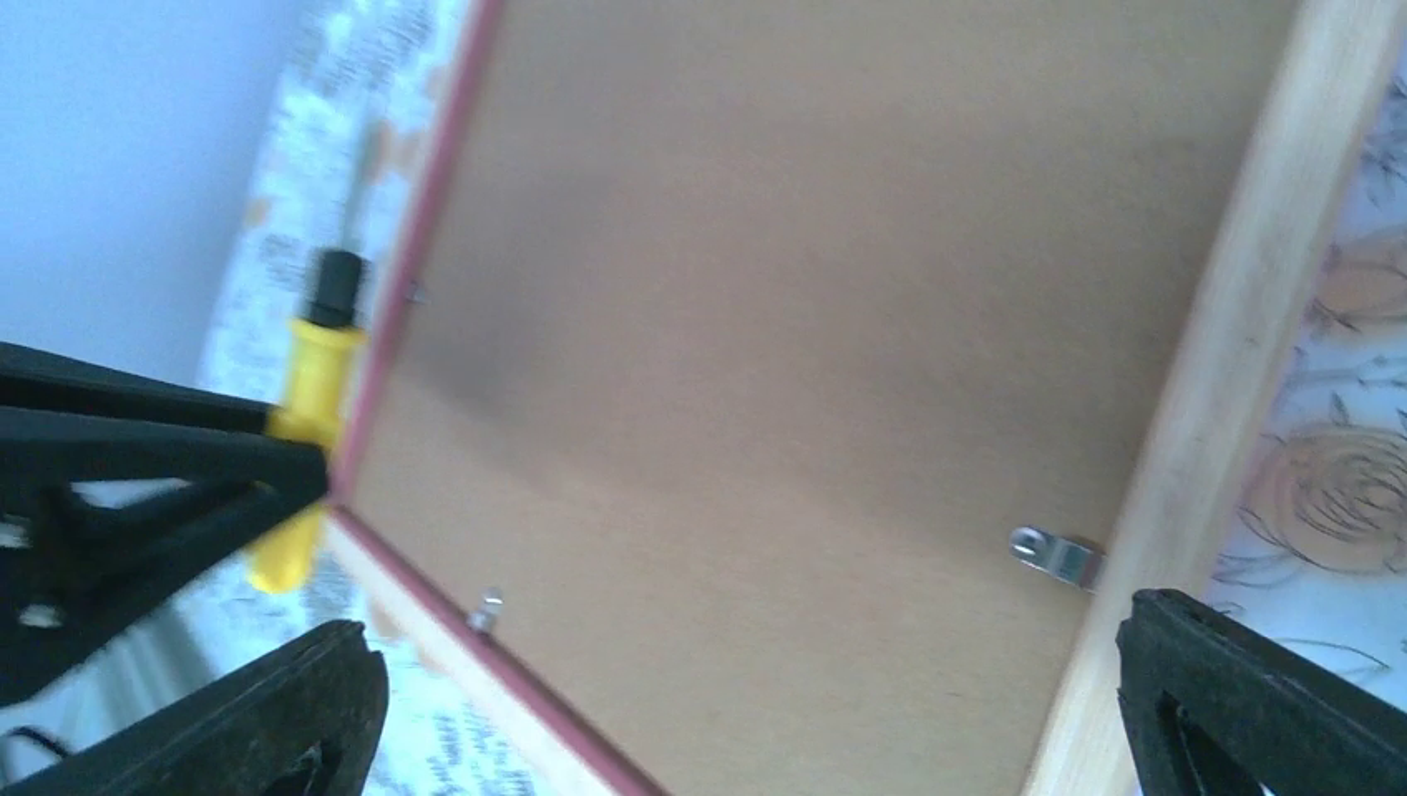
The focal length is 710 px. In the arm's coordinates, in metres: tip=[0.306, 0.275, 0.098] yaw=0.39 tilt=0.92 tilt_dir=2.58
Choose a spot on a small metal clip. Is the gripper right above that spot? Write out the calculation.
Small metal clip: pixel (1062, 556)
Going straight down, the gripper lands at: (943, 635)
Offset right in the picture ≈ 0.027 m
Offset up in the picture ≈ 0.016 m
Picture right, in the arm's axes = (cos(yaw), sin(yaw)) = (cos(0.39), sin(0.39)) = (0.925, 0.380)
Picture up, in the arm's axes = (-sin(yaw), cos(yaw)) = (-0.380, 0.925)
Move = offset right · picture right + offset up · picture up = 0.027 · (0.925, 0.380) + 0.016 · (-0.380, 0.925) = (0.019, 0.025) m
New position = tip + move = (0.306, 0.275) + (0.019, 0.025) = (0.325, 0.300) m
Distance to move = √(0.019² + 0.025²) = 0.031 m
Lined up (within 0.02 m)? 0.031 ≥ 0.02, so no
